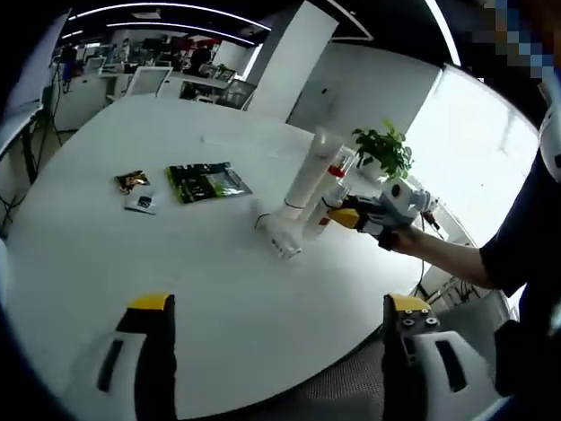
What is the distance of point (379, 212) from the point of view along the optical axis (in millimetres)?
310

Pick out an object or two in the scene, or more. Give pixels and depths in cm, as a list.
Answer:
- table [127, 275]: 16.0 cm
- potted plant [384, 150]: 86.4 cm
- small brown sachet [131, 182]: 26.2 cm
- small white bottle [276, 237]: 29.8 cm
- tube [307, 176]: 31.7 cm
- white sachet [142, 204]: 24.4 cm

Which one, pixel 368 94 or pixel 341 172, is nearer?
pixel 341 172

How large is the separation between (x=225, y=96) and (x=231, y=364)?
2442 millimetres

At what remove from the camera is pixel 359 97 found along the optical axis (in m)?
2.47

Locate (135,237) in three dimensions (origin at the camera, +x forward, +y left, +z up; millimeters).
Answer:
(201, 197, -36)

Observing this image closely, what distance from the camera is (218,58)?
158.69 inches

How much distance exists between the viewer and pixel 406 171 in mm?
896

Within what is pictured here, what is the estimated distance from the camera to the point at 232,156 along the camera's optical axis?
490 mm

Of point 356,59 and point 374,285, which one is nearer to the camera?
point 374,285

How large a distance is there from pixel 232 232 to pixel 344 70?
12.065 ft

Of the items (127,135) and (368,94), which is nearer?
(127,135)

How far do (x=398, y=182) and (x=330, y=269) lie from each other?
198mm

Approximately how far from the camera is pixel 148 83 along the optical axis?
105.0cm

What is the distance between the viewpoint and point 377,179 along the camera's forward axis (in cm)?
96.0

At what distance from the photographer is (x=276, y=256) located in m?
0.29

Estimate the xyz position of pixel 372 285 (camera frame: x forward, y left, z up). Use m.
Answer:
(0.325, -0.182, -0.148)

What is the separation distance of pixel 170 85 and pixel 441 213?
303.7 cm
